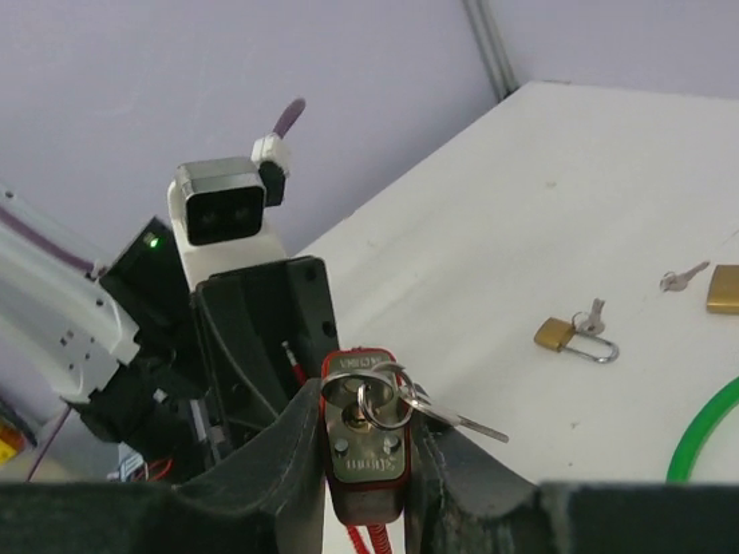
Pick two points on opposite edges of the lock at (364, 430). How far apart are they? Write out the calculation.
Real size ≈ 4.0 cm
Edges: (358, 348), (372, 524)
Size in the image = √((372 − 358)² + (524 − 348)²) = 177 px
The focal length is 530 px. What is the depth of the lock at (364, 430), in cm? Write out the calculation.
Depth = focal length × real size / size in the image = 530 × 4.0 / 177 = 12.0 cm
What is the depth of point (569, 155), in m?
0.685
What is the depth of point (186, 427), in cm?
63.9
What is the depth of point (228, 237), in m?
0.285
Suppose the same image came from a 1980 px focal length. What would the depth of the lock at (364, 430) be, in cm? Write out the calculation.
Depth = focal length × real size / size in the image = 1980 × 4.0 / 177 = 44.7 cm
